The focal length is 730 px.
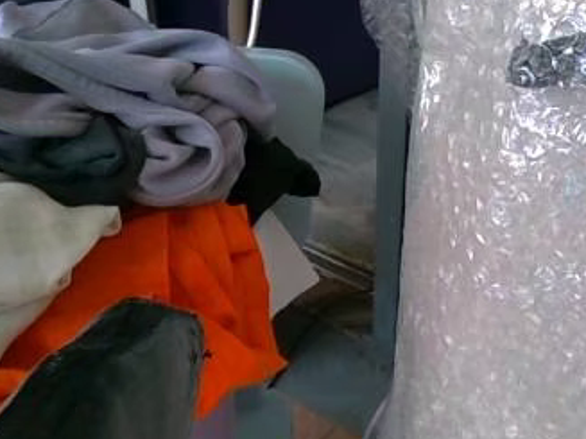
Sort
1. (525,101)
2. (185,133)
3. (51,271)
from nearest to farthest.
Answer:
1. (525,101)
2. (51,271)
3. (185,133)

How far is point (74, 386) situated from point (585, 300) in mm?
243

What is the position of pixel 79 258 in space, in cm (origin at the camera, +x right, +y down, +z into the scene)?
(-9.7, 1.9, 35.5)

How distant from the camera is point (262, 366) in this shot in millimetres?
397

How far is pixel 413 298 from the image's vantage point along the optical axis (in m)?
0.374

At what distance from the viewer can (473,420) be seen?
33.6 centimetres

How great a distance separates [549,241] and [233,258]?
7.82 inches

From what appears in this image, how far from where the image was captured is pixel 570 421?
29.1cm

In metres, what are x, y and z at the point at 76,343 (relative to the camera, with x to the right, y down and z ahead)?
(-0.023, 0.014, 0.083)

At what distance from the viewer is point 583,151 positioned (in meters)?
0.264

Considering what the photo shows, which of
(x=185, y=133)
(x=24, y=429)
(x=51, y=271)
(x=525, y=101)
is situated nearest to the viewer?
(x=24, y=429)

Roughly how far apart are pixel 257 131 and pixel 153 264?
13.2 centimetres

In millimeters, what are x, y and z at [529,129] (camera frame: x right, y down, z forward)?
(92, -35, 278)

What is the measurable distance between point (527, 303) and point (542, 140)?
0.068 metres

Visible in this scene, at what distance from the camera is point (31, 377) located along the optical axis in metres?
0.075

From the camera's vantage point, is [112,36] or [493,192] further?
[112,36]

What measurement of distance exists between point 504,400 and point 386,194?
0.737 meters

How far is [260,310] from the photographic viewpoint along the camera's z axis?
42.7 cm

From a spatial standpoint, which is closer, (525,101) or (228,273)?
(525,101)

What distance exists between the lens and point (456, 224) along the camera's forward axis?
322mm

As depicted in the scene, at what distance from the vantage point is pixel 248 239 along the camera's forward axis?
1.430ft

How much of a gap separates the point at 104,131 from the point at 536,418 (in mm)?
259

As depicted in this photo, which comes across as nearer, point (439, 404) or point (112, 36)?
point (439, 404)
